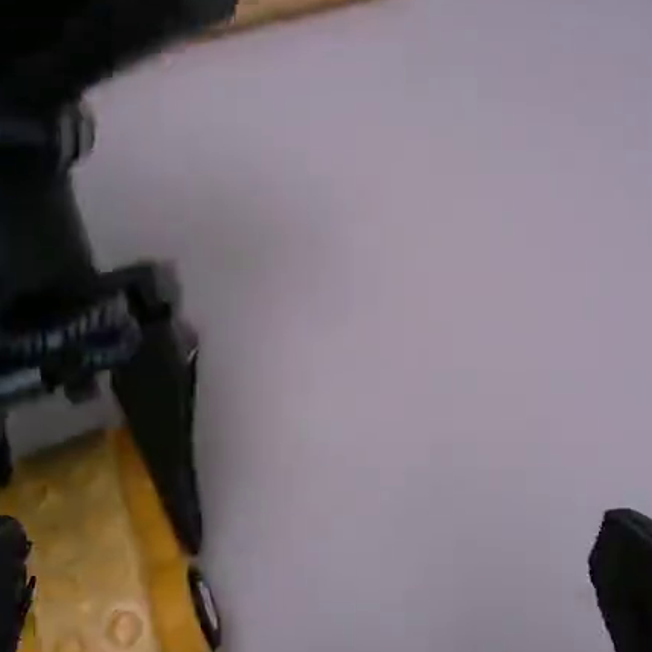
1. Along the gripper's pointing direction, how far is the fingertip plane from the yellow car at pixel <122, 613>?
Around 0.051 meters
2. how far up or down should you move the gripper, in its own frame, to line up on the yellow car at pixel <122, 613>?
Down by 0.080 meters
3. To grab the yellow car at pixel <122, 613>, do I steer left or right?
Left
